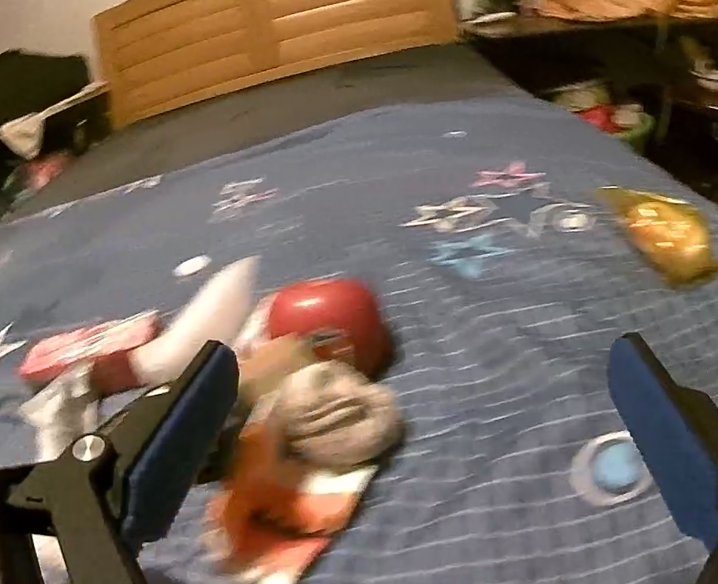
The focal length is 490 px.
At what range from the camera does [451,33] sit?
1632 mm

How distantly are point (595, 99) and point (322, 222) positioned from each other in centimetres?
102.3

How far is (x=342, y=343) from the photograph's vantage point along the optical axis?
301mm

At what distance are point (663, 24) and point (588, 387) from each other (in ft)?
3.98

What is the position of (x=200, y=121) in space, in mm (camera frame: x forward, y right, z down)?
(1434, -523, -525)

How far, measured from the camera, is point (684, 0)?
950 mm

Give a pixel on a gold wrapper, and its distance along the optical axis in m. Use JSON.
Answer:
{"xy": [665, 236], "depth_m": 0.283}

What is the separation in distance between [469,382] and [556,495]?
9.5 cm

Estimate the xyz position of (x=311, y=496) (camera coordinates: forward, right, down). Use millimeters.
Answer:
(235, -27, 106)

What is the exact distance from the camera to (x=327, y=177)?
67.7 cm

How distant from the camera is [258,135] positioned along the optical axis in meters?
1.08

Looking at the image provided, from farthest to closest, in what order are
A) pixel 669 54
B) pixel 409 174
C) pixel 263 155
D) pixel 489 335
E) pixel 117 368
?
pixel 669 54, pixel 263 155, pixel 409 174, pixel 117 368, pixel 489 335

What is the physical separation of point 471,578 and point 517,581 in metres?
0.02

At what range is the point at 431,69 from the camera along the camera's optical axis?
4.203ft

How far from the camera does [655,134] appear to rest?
111.7 centimetres

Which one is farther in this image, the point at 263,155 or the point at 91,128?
the point at 91,128

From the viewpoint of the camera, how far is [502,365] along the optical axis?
0.28 metres

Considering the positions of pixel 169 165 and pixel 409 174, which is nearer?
pixel 409 174

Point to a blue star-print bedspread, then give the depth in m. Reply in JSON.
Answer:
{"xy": [499, 563], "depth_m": 0.181}
